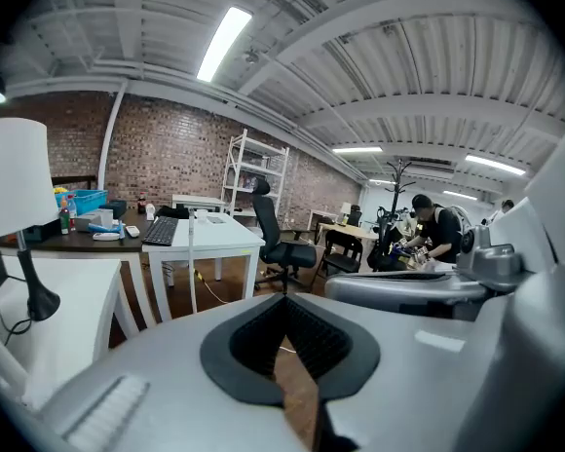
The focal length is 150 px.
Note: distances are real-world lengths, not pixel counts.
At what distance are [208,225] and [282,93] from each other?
287.8 cm

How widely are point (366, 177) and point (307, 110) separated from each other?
356.9 cm

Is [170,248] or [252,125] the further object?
[252,125]

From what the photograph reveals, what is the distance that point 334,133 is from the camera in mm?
3506

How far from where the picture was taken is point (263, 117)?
8.550ft

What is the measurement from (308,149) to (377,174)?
9.728 ft

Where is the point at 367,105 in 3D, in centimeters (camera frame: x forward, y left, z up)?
(185.5, -145.0, 203.5)

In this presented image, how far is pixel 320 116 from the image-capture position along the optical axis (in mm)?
2611

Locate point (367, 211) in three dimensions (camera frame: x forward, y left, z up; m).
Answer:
(5.337, -3.373, 0.551)

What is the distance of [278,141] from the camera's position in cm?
326.3

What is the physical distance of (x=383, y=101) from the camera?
1641 mm

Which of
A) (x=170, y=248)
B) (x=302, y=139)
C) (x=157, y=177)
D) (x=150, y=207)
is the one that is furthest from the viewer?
(x=302, y=139)

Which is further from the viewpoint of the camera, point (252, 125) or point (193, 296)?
point (252, 125)

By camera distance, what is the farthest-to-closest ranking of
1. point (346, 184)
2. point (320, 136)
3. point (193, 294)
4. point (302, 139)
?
1. point (346, 184)
2. point (320, 136)
3. point (302, 139)
4. point (193, 294)

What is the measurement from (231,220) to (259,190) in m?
0.488

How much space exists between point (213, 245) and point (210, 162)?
95.45 inches

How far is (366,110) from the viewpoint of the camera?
1.897m

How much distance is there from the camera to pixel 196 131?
2.098m

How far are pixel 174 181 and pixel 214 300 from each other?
2090mm

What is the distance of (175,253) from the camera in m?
0.555

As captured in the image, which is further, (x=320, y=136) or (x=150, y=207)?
(x=320, y=136)

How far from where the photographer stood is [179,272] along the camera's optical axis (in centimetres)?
144.3

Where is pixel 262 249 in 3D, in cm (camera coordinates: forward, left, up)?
(143.0, 19.7, -23.6)
